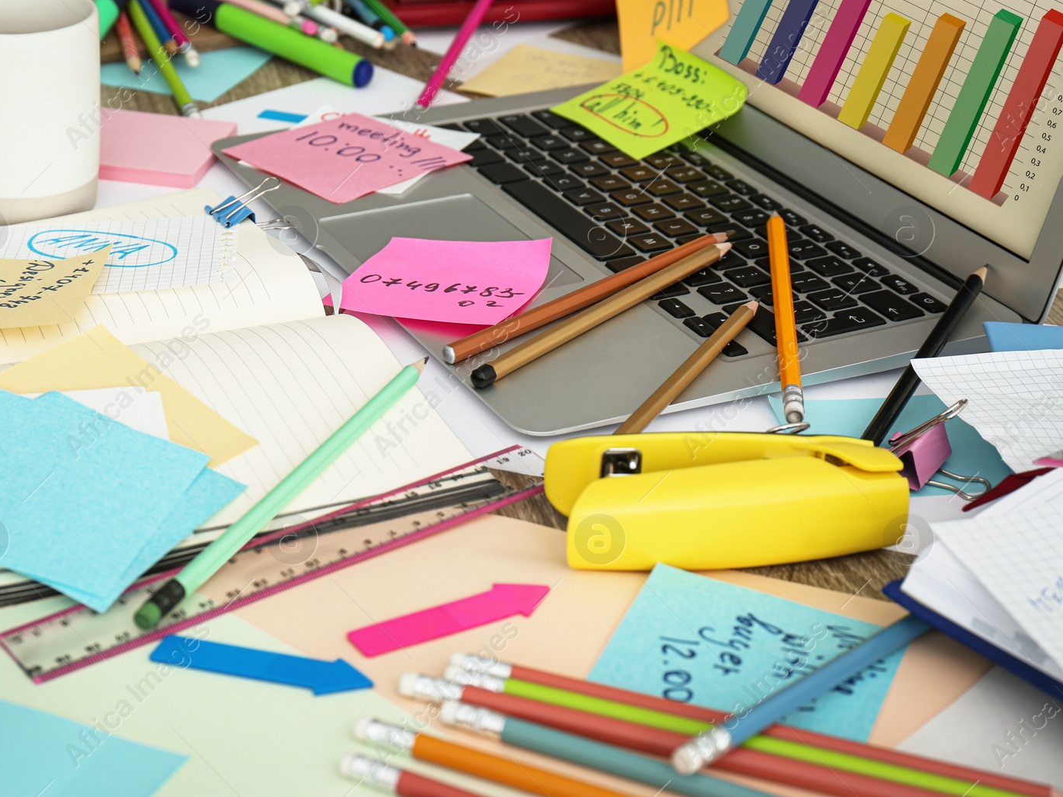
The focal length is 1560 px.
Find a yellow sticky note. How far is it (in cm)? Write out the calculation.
Position in the image: (123, 373)
Opposite edges: (12, 365), (257, 442)
Size in pixels = sqrt((257 - 12)**2 + (442 - 365)**2) = 257 px
Physical size ~ 8.4 cm
Depth = focal length * physical size / size in pixels = 1560 * 8.4 / 257 = 51.0 cm
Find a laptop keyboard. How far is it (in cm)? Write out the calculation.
Position in the image: (684, 214)
Opposite edges: (462, 125), (939, 310)
Size in pixels = sqrt((939 - 462)**2 + (310 - 125)**2) = 512 px
Physical size ~ 21.8 cm
Depth = focal length * physical size / size in pixels = 1560 * 21.8 / 512 = 66.4 cm
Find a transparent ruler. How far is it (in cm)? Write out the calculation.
Position in the image: (270, 568)
Opposite edges: (15, 660), (533, 457)
Size in pixels = sqrt((533 - 15)**2 + (660 - 457)**2) = 556 px
Physical size ~ 16.8 cm
Depth = focal length * physical size / size in pixels = 1560 * 16.8 / 556 = 47.1 cm
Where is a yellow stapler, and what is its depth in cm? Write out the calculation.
Position in the image: (723, 499)
Opposite edges: (550, 499), (908, 496)
Size in pixels = sqrt((908 - 550)**2 + (499 - 496)**2) = 358 px
Physical size ~ 10.8 cm
Depth = focal length * physical size / size in pixels = 1560 * 10.8 / 358 = 47.1 cm
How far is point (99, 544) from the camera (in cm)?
45.5
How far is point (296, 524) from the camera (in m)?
0.479
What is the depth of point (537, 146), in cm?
72.7
